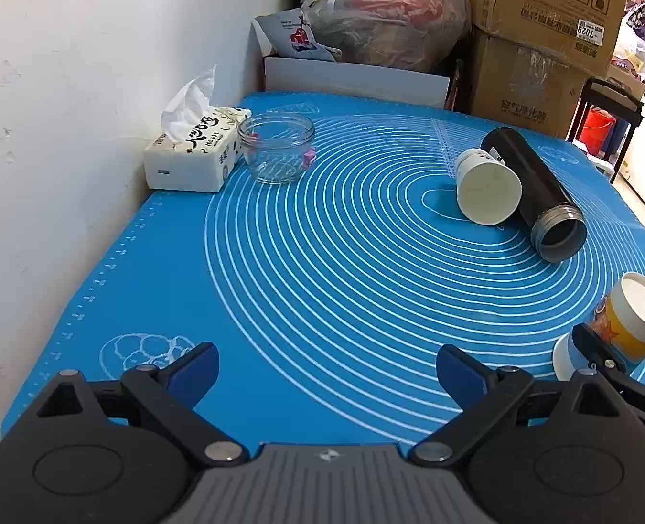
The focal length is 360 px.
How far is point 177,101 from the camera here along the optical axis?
0.992ft

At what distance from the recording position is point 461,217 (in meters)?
0.344

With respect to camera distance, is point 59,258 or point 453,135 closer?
point 59,258

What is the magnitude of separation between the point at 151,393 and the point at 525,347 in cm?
24.9

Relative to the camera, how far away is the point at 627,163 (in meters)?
1.552

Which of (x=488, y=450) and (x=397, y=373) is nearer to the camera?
(x=488, y=450)

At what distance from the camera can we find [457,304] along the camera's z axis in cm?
26.2

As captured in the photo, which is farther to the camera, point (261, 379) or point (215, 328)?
point (215, 328)

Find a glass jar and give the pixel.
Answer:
[276, 146]

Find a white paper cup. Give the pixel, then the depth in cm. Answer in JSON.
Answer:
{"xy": [487, 186], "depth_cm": 31.3}

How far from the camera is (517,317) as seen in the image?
0.827 feet

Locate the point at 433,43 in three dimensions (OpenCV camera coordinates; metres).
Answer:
(0.216, -0.432, 0.584)

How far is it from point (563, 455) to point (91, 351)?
26.7 centimetres

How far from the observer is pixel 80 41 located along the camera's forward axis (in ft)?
0.673

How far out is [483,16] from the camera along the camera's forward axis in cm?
48.9

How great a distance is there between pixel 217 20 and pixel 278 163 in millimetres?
294

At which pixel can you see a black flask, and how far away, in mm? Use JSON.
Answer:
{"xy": [537, 194], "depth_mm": 296}

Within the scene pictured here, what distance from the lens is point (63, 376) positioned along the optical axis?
7.9cm

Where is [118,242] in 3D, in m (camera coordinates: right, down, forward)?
(-0.192, -0.018, 0.296)

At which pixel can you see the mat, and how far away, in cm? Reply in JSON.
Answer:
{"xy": [330, 261], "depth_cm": 29.0}

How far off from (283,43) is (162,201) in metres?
0.425
